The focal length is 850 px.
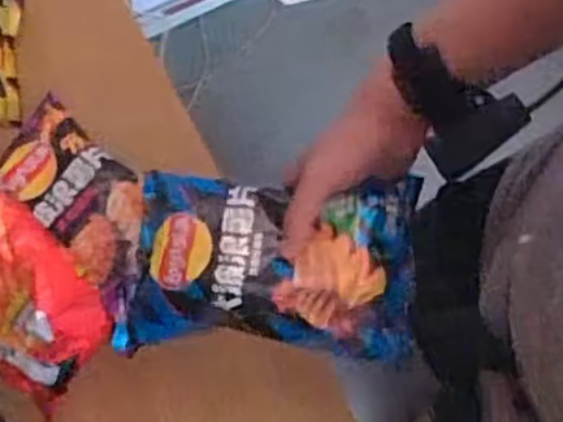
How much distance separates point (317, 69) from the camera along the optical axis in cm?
169.0

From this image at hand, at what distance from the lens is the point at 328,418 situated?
2.647 ft

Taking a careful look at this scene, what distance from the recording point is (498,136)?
574mm

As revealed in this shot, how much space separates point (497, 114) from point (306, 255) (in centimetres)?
16.0

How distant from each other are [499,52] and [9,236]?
376mm

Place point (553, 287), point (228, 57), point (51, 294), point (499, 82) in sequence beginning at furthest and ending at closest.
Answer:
point (228, 57) → point (51, 294) → point (499, 82) → point (553, 287)

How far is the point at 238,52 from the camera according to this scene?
1.626 m

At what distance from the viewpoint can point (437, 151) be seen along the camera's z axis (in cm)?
58.6

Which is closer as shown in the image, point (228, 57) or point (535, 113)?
point (535, 113)

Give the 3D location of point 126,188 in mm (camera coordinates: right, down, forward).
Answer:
(-126, -18, 700)

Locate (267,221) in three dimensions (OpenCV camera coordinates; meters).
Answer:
(-0.010, 0.007, 0.596)

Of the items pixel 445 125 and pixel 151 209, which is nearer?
pixel 445 125

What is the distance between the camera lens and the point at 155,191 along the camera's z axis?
0.643 m

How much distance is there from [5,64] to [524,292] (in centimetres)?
52.7

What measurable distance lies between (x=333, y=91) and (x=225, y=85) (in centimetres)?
22.8

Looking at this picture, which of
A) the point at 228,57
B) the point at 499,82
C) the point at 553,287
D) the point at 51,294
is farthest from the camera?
the point at 228,57

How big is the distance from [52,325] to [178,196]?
0.421ft

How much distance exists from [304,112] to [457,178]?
113.7 cm

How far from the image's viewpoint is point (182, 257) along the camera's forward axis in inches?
23.54

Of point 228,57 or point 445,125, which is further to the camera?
point 228,57

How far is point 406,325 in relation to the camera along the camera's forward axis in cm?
57.4

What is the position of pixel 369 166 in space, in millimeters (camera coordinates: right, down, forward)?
(59, -30, 572)

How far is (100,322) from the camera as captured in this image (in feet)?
2.109
